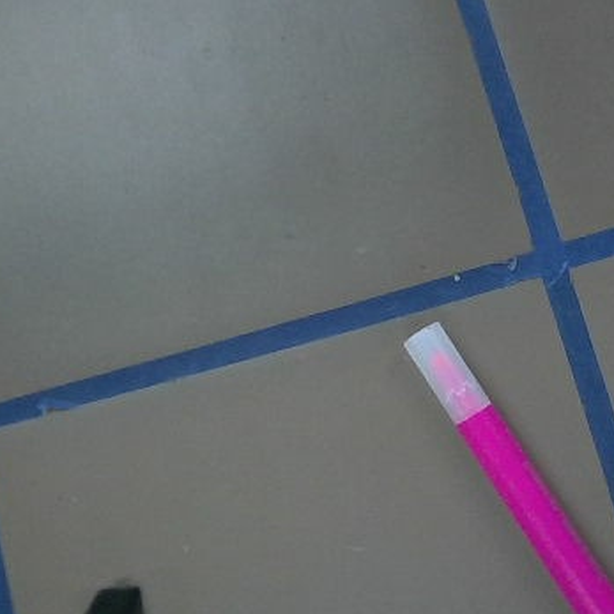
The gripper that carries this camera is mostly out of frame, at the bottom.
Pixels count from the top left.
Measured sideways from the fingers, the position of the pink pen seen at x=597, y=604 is 0.079 meters to the right.
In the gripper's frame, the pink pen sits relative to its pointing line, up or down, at 0.055 meters down.
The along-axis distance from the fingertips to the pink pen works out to 0.112 meters.
